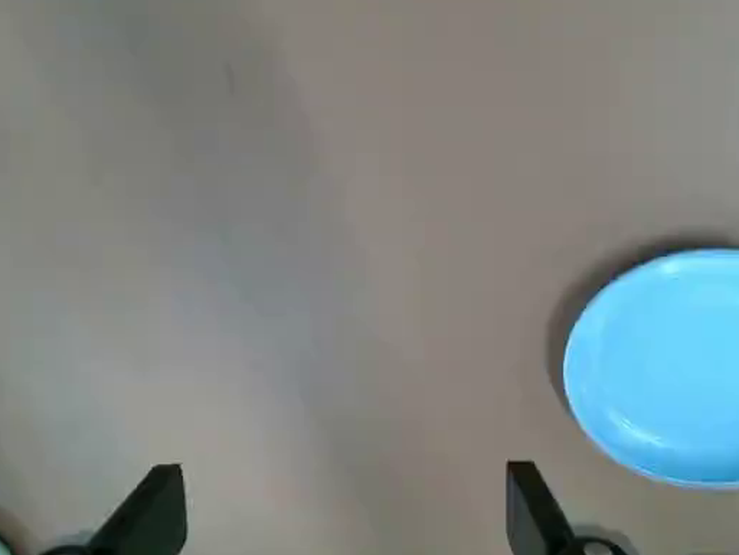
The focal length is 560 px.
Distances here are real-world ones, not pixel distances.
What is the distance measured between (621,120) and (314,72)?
23.3 centimetres

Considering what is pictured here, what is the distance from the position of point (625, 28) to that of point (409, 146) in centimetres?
17.0

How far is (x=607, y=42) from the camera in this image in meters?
0.37

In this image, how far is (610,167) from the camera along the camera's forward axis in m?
0.40

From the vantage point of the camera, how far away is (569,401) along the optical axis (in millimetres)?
442

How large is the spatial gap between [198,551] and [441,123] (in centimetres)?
61.6

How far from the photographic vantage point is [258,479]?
0.63 metres

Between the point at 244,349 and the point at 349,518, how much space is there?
0.22 meters

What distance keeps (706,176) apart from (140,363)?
572 mm

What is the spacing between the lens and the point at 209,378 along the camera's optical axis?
23.60 inches

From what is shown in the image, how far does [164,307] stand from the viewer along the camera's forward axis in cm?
58.4

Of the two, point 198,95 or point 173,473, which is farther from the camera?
point 198,95

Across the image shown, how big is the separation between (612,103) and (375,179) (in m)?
0.19

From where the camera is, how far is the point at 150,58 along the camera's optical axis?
1.589 ft

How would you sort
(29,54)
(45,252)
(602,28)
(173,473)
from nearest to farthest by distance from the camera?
(173,473)
(602,28)
(29,54)
(45,252)

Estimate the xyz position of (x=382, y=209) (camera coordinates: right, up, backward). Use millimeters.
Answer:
(11, 57, -465)

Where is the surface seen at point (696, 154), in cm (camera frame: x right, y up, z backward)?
(22.5, 8.4, -37.6)

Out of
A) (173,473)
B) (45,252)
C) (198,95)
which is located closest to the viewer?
(173,473)

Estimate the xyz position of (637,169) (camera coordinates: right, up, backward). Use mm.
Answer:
(191, 77, -391)

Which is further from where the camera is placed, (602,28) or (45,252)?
(45,252)

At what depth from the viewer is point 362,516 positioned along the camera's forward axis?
23.71 inches

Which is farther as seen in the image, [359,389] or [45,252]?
[45,252]

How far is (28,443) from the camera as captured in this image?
0.75 m
